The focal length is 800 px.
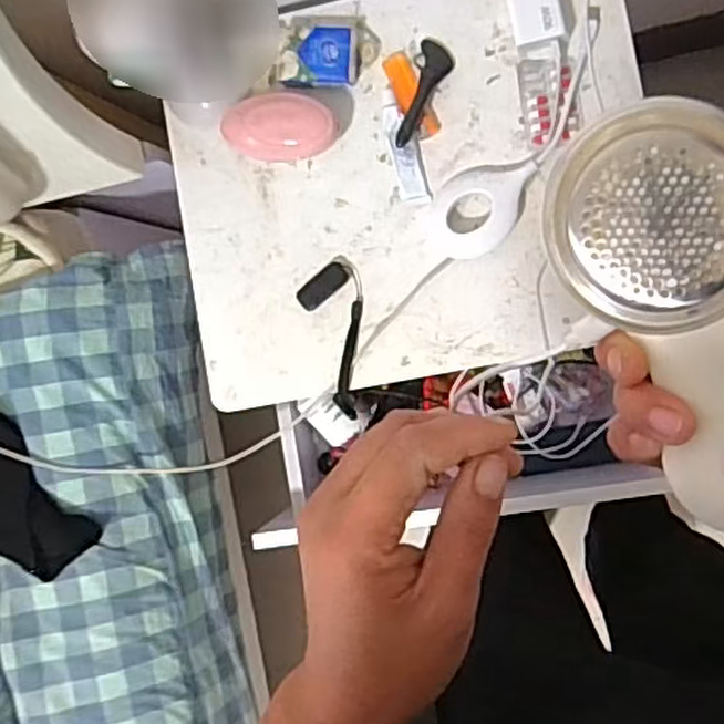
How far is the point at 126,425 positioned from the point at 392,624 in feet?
2.110

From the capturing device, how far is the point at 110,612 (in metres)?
0.865

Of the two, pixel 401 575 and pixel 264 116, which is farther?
pixel 264 116

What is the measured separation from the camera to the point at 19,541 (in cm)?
86.0

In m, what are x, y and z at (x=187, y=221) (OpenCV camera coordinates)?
(-0.173, -0.143, 0.828)

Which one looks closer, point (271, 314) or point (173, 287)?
point (271, 314)

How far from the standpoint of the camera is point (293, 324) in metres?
0.803

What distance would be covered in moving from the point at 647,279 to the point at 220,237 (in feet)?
2.120

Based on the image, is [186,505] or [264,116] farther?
[186,505]

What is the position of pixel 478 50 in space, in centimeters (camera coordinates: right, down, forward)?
(11.3, -30.1, 74.6)

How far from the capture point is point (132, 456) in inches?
34.29

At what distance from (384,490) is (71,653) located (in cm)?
71.2

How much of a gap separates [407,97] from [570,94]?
6.05 inches

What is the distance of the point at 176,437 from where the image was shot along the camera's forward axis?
901 mm

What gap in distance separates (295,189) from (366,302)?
13.4 centimetres

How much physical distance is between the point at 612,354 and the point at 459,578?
0.302ft

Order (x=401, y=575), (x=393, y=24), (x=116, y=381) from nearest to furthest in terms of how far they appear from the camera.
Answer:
(x=401, y=575), (x=393, y=24), (x=116, y=381)

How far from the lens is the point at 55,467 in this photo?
2.830ft

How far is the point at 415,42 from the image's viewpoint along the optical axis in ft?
2.485

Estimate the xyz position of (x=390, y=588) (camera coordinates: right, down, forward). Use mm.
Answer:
(10, 73, 271)

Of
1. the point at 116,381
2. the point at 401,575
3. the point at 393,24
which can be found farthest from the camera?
the point at 116,381

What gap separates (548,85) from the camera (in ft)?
2.373

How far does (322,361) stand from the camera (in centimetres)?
79.5
